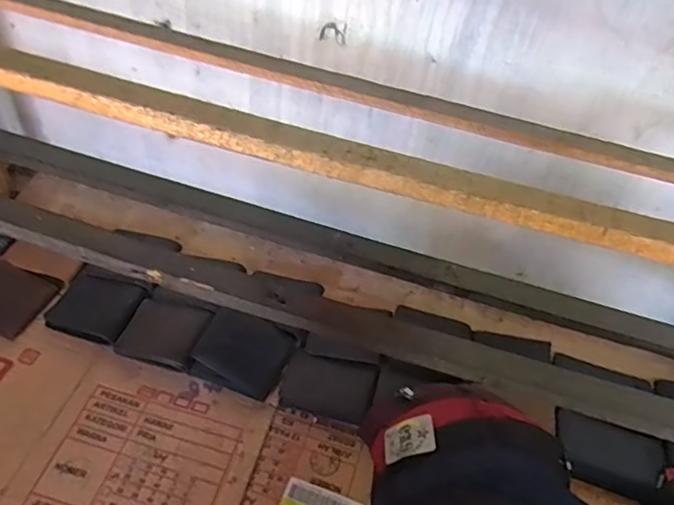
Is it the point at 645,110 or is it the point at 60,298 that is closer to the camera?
the point at 645,110

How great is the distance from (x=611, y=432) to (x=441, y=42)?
0.51 meters

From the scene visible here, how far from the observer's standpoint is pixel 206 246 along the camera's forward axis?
0.91 metres

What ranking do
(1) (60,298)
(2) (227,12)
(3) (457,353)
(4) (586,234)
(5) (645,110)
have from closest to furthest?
(4) (586,234) → (3) (457,353) → (5) (645,110) → (2) (227,12) → (1) (60,298)

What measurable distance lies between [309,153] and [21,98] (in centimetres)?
73.4

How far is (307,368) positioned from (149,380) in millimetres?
205

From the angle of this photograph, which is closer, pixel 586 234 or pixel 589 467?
pixel 586 234

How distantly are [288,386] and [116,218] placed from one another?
17.23 inches

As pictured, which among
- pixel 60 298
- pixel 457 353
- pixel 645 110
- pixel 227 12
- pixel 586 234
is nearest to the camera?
pixel 586 234

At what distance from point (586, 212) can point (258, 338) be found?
0.46 metres

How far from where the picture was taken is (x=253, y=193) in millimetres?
944

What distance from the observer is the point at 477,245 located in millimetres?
874

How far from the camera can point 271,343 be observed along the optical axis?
2.441 ft

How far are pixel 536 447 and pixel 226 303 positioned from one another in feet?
1.18

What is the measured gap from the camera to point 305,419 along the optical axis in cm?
72.8

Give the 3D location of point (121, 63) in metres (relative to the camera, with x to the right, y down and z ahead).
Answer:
(-0.316, -0.277, 0.843)

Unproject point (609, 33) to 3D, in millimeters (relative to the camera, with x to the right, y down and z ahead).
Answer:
(284, -229, 603)

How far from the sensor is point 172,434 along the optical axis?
2.280 feet

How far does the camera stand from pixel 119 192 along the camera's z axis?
2.206 ft

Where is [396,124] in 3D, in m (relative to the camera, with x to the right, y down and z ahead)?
(0.078, -0.169, 0.761)

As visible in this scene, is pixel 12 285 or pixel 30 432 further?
pixel 12 285

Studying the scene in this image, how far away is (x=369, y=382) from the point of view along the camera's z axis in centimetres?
78.3

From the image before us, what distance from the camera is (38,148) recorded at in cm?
65.2
